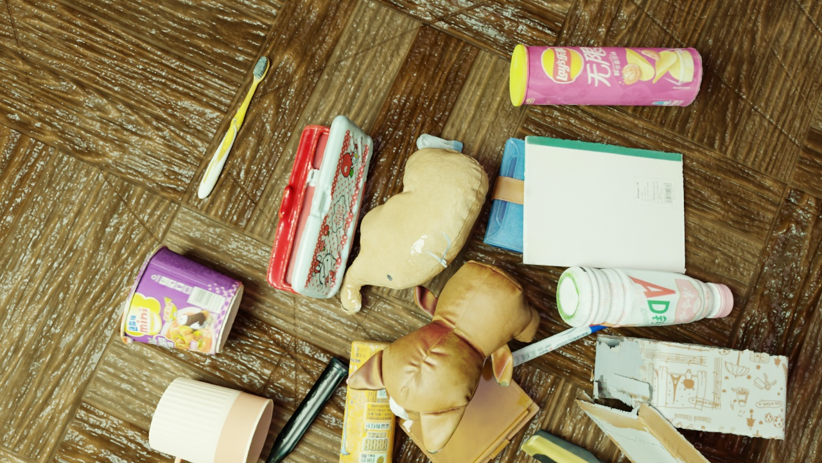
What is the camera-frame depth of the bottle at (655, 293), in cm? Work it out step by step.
Opposite edges: (555, 296), (733, 296)
Actual size across the line of sight ≈ 20.2 cm
Size in pixels = 733 - 555 = 178 px
Focal length ≈ 590 px
Depth = focal length * actual size / size in pixels = 590 * 20.2 / 178 = 67.0 cm
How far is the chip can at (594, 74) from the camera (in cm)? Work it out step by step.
Opposite edges: (510, 74), (702, 76)
Actual size across the line of sight ≈ 23.0 cm
Size in pixels = sqrt((702 - 510)^2 + (76 - 74)^2) = 192 px
Depth = focal length * actual size / size in pixels = 590 * 23.0 / 192 = 70.7 cm
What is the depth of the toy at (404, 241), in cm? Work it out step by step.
Opposite edges: (470, 156), (350, 314)
Actual size across the line of sight ≈ 22.2 cm
Size in pixels = sqrt((470 - 350)^2 + (314 - 156)^2) = 198 px
Depth = focal length * actual size / size in pixels = 590 * 22.2 / 198 = 66.2 cm
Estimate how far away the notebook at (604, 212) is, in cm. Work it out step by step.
Opposite edges: (523, 204), (683, 204)
Actual size across the line of sight ≈ 18.9 cm
Size in pixels = 683 - 523 = 160 px
Depth = focal length * actual size / size in pixels = 590 * 18.9 / 160 = 69.7 cm
